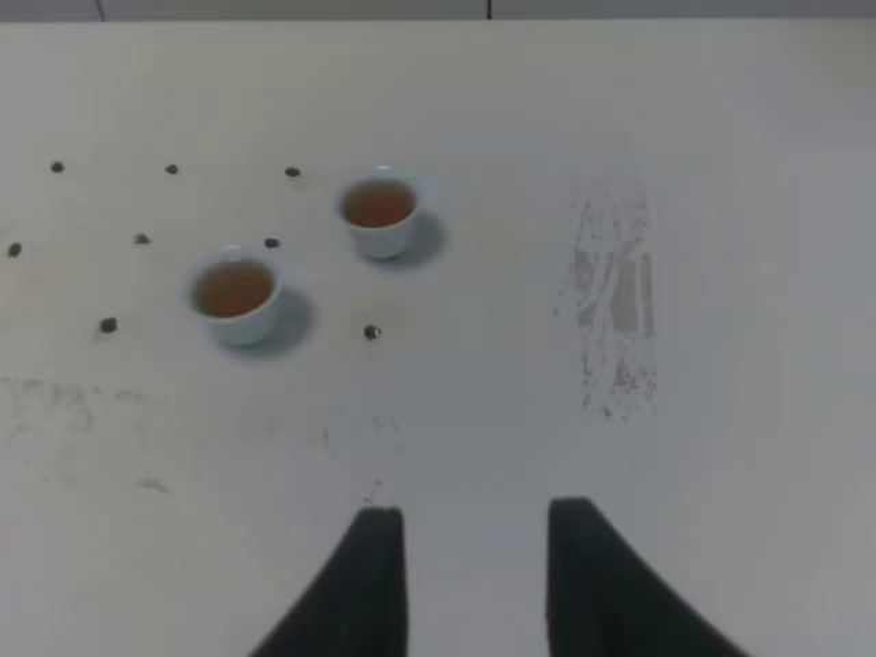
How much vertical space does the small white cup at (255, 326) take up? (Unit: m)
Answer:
0.031 meters
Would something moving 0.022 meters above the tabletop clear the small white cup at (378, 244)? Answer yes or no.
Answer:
No
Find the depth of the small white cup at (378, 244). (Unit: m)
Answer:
0.495 meters
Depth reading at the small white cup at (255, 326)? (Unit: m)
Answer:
0.457 meters
